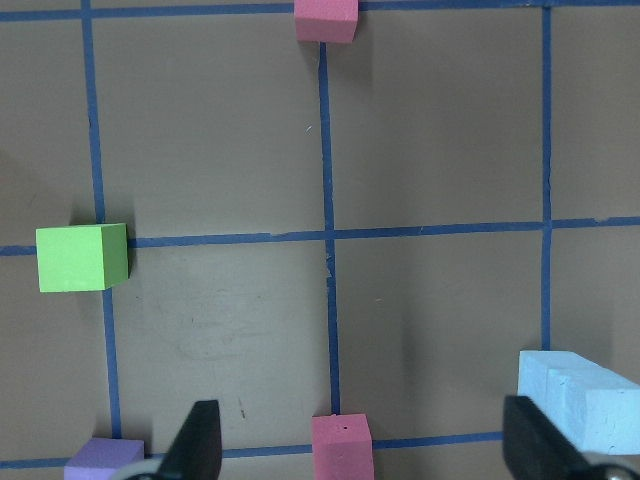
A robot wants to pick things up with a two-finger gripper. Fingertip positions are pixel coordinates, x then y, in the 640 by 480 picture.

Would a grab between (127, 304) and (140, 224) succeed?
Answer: No

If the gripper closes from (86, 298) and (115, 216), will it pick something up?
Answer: Yes

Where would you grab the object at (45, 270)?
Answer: [[79, 214], [91, 297]]

